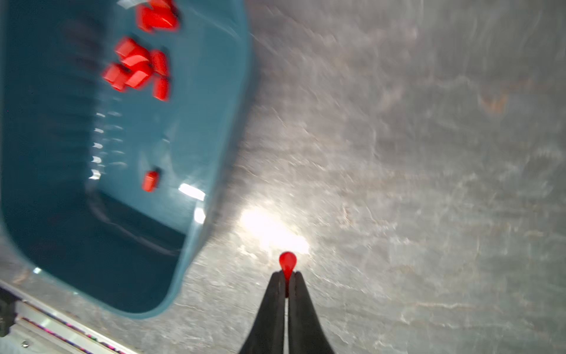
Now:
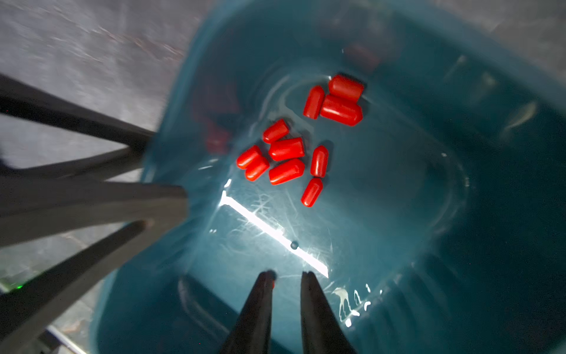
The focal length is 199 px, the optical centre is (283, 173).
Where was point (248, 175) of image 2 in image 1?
[114, 86]
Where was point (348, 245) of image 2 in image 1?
[200, 127]
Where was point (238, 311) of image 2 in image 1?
[141, 210]
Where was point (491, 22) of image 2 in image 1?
out of view
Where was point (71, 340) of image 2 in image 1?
[23, 290]
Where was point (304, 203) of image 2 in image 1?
[157, 97]
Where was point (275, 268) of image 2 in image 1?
[159, 164]
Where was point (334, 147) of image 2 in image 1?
[169, 51]
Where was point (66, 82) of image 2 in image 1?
out of view
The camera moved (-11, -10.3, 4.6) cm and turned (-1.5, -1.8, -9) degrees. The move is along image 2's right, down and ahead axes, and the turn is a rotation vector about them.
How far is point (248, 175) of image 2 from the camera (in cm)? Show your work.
Same point in image 1: (114, 86)
Lens distortion: small, but non-square pixels can throw off triangulation
Depth by eye ≈ 13.5 cm
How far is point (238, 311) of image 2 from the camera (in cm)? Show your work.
Same point in image 1: (141, 210)
Lens distortion: small, but non-square pixels can throw off triangulation
Depth by eye ≈ 17.2 cm
